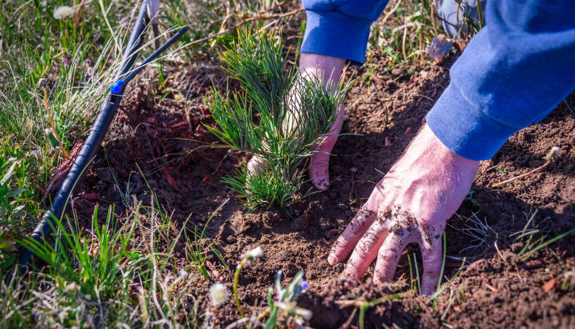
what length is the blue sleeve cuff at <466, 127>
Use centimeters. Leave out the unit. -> 8.7
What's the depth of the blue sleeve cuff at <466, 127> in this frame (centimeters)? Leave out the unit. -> 54.5
